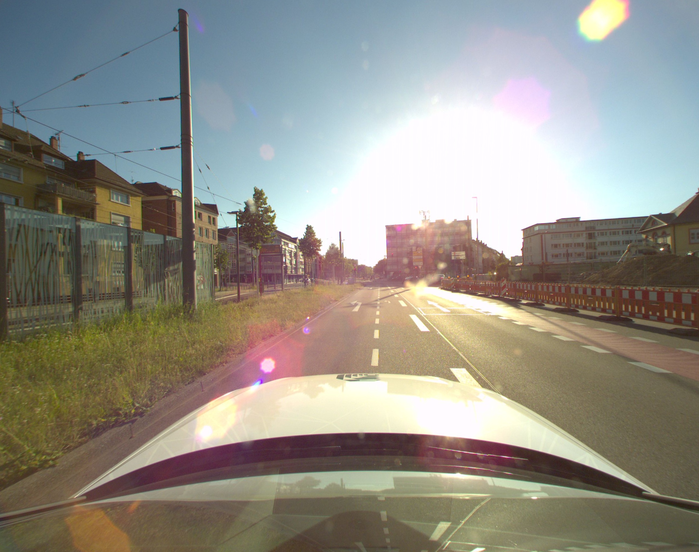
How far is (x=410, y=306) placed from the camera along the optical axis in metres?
13.0

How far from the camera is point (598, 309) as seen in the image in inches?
374

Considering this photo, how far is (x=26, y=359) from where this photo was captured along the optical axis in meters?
4.20

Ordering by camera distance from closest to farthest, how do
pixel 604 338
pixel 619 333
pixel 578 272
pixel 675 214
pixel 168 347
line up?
pixel 168 347 → pixel 604 338 → pixel 619 333 → pixel 578 272 → pixel 675 214

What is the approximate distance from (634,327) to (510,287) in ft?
28.3

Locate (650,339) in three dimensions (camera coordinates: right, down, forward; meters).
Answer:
(6.84, 1.48, 6.04)

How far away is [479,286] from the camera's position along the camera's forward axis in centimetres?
2097

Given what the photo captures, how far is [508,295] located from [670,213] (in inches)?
2387

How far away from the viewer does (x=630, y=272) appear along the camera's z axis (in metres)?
18.7

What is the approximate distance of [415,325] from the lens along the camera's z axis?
8025 mm

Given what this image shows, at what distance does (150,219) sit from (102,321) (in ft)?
167

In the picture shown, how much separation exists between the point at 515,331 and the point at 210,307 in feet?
30.7

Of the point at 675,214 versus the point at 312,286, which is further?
the point at 675,214

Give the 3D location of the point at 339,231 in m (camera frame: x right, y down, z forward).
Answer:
(-2.24, -6.42, 39.92)

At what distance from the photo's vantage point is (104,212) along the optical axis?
112 ft

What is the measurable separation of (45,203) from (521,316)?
4729cm

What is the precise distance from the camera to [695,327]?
6610 millimetres

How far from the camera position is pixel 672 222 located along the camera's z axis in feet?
149

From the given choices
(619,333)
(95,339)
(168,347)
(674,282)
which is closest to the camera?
(168,347)

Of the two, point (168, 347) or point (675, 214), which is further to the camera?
point (675, 214)

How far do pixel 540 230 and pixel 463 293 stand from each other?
74.6m

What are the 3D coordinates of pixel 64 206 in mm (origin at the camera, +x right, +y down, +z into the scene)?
(-35258, -8176, 31810)

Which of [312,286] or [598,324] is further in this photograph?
[312,286]
